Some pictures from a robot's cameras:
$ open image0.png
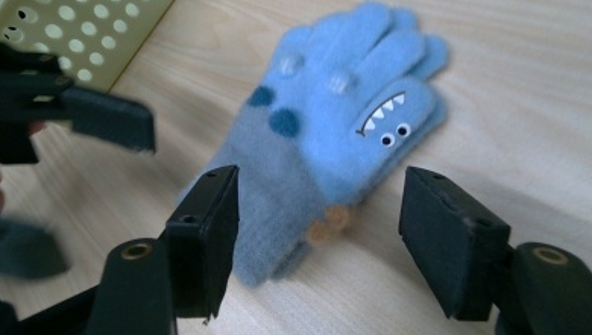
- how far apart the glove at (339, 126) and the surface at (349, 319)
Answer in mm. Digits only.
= 80
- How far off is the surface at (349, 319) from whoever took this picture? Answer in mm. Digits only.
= 131
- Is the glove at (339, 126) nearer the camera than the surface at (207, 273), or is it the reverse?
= surface at (207, 273)
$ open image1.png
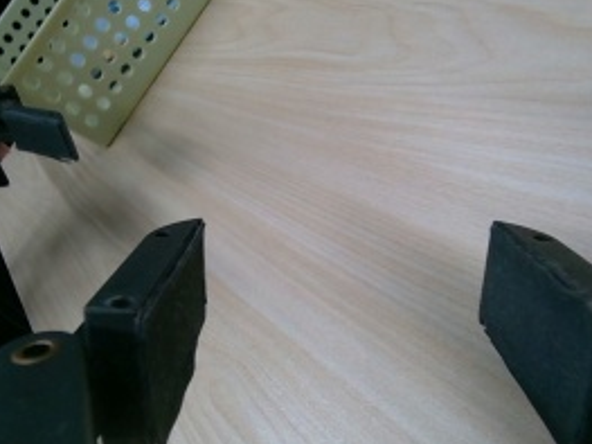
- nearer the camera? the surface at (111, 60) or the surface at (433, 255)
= surface at (433, 255)
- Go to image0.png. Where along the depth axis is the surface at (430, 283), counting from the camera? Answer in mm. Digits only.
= 85
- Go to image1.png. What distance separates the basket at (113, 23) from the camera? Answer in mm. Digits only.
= 340
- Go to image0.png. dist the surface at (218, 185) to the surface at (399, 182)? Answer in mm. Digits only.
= 84
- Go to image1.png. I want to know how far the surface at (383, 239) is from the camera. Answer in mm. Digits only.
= 177
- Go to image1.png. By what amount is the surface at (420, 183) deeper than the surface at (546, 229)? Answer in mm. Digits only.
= 35
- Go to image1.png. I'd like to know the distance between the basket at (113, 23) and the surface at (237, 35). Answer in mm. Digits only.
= 92
